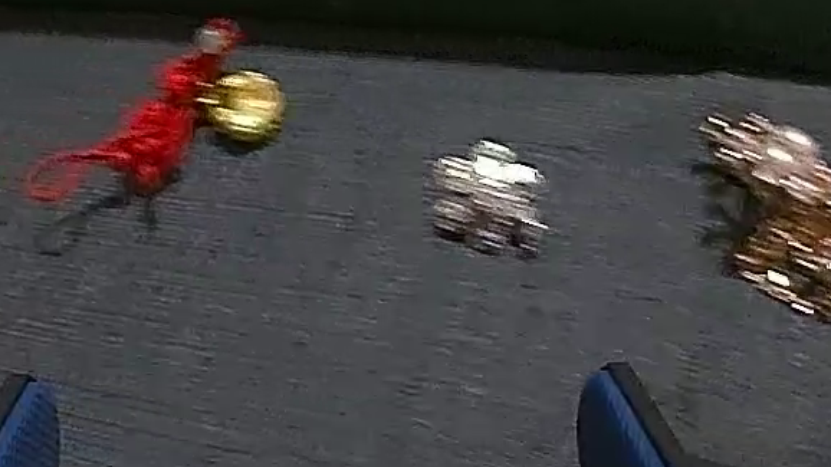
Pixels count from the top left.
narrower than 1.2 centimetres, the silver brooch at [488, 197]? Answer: no
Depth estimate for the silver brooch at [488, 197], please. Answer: approximately 169 millimetres
